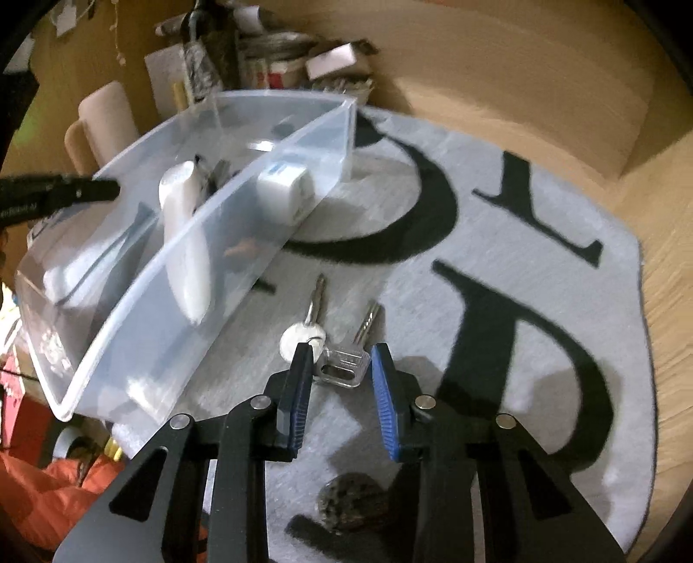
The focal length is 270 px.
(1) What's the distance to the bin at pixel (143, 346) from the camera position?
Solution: Estimated at 8.8cm.
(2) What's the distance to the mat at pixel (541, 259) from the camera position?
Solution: Estimated at 18.3cm.
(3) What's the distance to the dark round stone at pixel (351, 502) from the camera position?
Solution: Estimated at 9.5cm.
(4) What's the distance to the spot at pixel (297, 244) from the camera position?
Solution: Estimated at 18.5cm.
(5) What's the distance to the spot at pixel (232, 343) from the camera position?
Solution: Estimated at 14.4cm.
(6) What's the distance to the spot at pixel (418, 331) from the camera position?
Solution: Estimated at 15.0cm.
